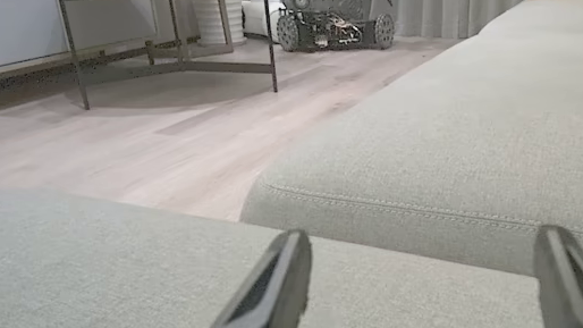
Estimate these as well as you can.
**Question:** Relative to point column 175, row 272, how far back does point column 140, row 137 sit?
A. 157.4 cm
B. 470.0 cm
C. 272.0 cm
**Answer:** A.

**Question:** What is the depth separation between point column 465, row 191 and point column 543, row 51, the farther of the two?
A. 24.9 cm
B. 52.9 cm
**Answer:** B.

**Question:** How far does point column 581, row 44 sit from point column 500, row 53?
A. 22.9 cm
B. 11.0 cm
**Answer:** A.

**Question:** How far apart, point to point, are point column 175, row 272 and point column 140, row 137?
A. 163.0 cm
B. 104.4 cm
C. 66.9 cm
D. 42.8 cm
**Answer:** A.

**Question:** Taking 70 cm as the threshold, is point column 581, row 44 beyond it from the camera?
A. No
B. Yes
**Answer:** B.

**Question:** Say the depth of point column 18, row 174.
A. 244.9 cm
B. 118.7 cm
C. 351.8 cm
D. 170.5 cm
**Answer:** D.

